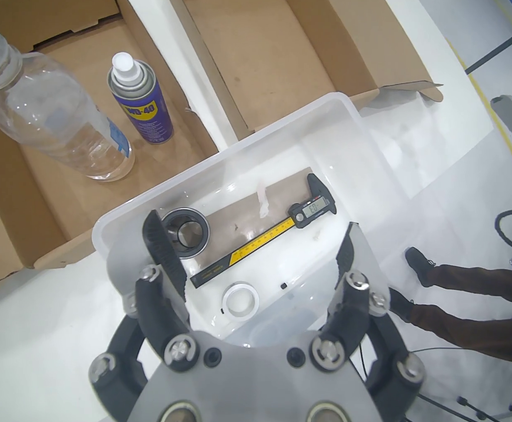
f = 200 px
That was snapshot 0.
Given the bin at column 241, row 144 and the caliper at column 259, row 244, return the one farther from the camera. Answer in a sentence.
Of the bin at column 241, row 144 and the caliper at column 259, row 244, the more distant from the viewpoint is the caliper.
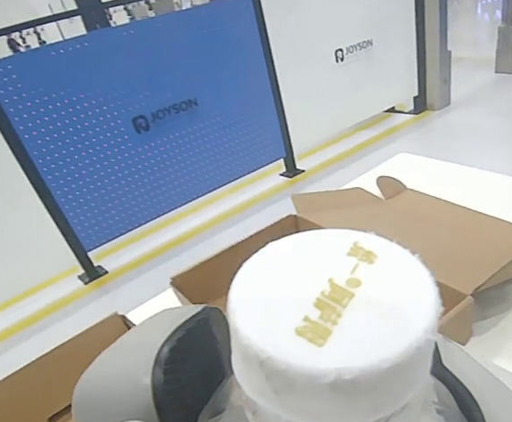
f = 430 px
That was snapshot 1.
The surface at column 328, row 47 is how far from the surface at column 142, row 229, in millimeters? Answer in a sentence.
The 3D distance between the surface at column 142, row 229 and the surface at column 328, row 47 comes to 1722 mm.
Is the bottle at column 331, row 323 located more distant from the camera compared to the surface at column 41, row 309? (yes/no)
no
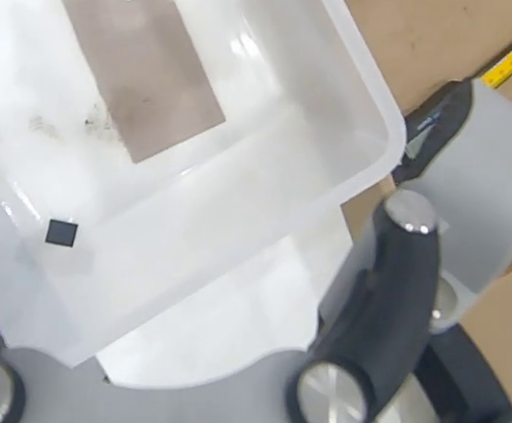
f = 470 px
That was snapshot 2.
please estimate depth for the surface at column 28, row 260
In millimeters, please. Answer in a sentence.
The surface at column 28, row 260 appears at a camera distance of 272 mm.
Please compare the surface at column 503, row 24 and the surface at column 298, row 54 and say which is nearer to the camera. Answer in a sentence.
Comparing how far the surface at column 503, row 24 and the surface at column 298, row 54 are from the camera, the nearer is the surface at column 298, row 54.
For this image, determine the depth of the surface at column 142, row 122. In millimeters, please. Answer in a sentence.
The z-distance from the camera to the surface at column 142, row 122 is 267 mm.
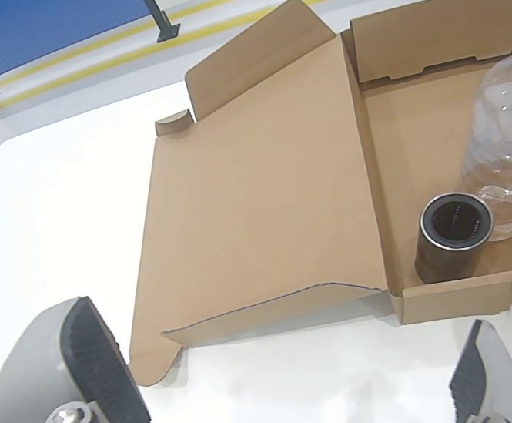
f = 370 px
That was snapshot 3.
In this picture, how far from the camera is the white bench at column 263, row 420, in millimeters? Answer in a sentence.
Along the camera's viewing axis, the white bench at column 263, row 420 is 290 mm out.
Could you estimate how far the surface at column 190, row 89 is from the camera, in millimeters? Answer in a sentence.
From the viewpoint of this photo, the surface at column 190, row 89 is 507 mm away.
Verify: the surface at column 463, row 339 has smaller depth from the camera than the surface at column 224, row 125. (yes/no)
yes
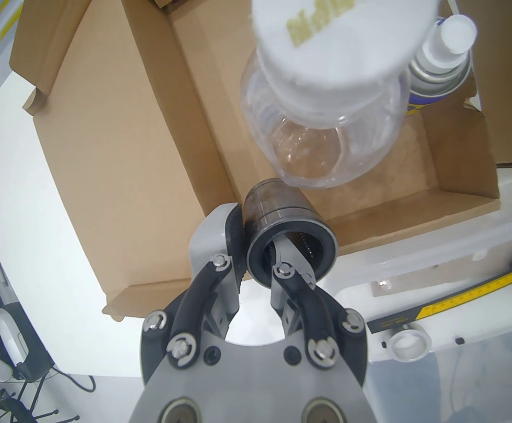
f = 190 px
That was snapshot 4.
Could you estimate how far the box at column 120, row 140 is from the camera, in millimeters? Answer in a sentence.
As far as I can tell, the box at column 120, row 140 is 193 mm from the camera.
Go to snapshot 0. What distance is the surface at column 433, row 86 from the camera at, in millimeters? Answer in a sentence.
The camera is separated from the surface at column 433, row 86 by 335 mm.
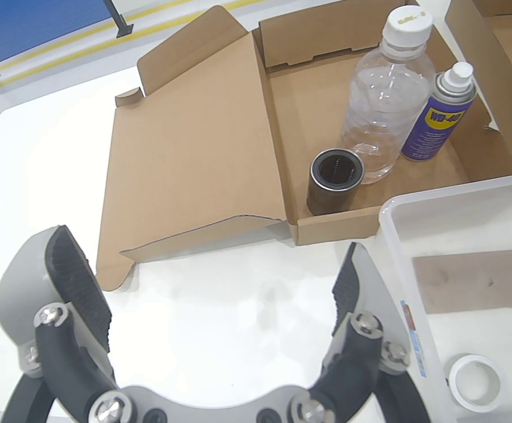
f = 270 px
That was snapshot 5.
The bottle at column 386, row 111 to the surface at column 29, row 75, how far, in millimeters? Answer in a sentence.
The estimated distance from the surface at column 29, row 75 to the bottle at column 386, row 111 is 3169 mm.
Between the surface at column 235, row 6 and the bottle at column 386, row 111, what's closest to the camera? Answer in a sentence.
In this photo, of the surface at column 235, row 6 and the bottle at column 386, row 111, the one closer to the camera is the bottle at column 386, row 111.
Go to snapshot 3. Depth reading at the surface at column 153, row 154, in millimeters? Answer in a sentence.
In camera coordinates, the surface at column 153, row 154 has a depth of 541 mm.
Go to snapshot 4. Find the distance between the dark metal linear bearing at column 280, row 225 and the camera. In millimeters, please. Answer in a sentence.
The distance between the lens and the dark metal linear bearing at column 280, row 225 is 113 mm.
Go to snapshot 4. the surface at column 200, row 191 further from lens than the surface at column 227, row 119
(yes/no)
no
